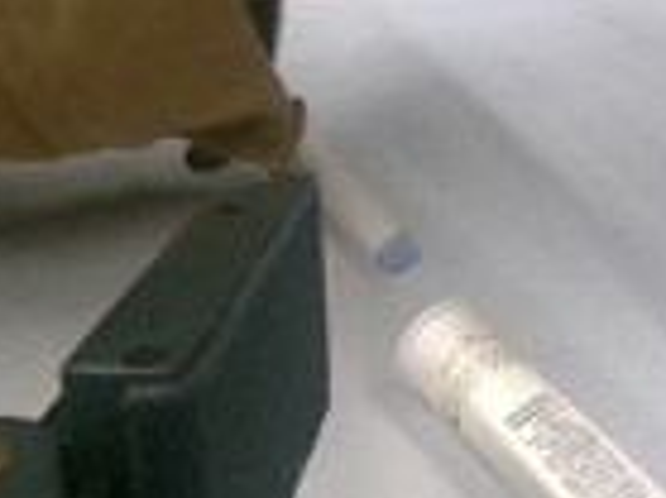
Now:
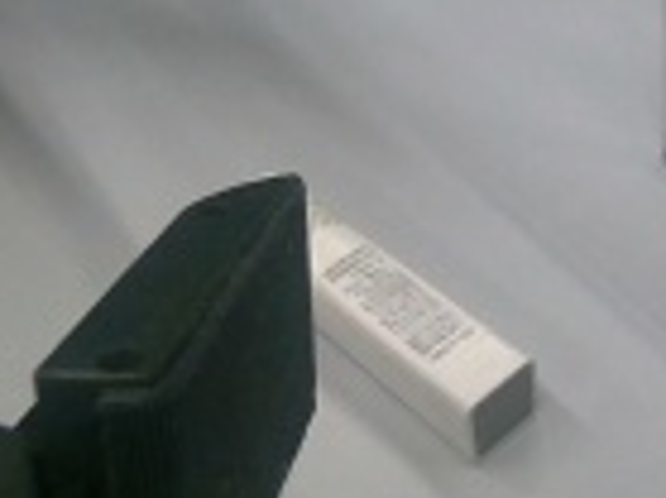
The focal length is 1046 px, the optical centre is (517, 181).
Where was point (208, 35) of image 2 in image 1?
[381, 121]
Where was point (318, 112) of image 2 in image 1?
[490, 216]
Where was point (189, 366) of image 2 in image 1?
on the gripper
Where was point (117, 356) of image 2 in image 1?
on the gripper
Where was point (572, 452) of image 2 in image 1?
out of view
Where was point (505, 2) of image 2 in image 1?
out of view
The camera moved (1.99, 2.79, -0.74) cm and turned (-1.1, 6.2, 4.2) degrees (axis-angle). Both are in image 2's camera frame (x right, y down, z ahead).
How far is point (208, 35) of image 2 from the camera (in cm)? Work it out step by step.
In image 1: (381, 121)
Lens distortion: small
Without the rotation = (381, 121) rotated by (1.1, -6.2, -4.2) degrees = (259, 114)
Shift in y = 114 - 35 = 79 px
Pixels from centre = 114 - 181 = -67 px
Depth = (focal length * move down - pixels from centre * move ahead) / shift = (1046 * 2.79 - (-67) * (-0.74)) / 79 = (2918.34 - 49.58) / 79 = 2868.76 / 79 = 36.3 cm
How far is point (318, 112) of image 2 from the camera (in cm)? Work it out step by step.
In image 1: (490, 216)
Lens distortion: small
Without the rotation = (490, 216) rotated by (1.1, -6.2, -4.2) degrees = (378, 202)
Shift in y = 202 - 112 = 90 px
Pixels from centre = 202 - 181 = 21 px
Depth = (focal length * move down - pixels from centre * move ahead) / shift = (1046 * 2.79 - 21 * (-0.74)) / 90 = (2918.34 - (-15.54)) / 90 = 2933.88 / 90 = 32.6 cm
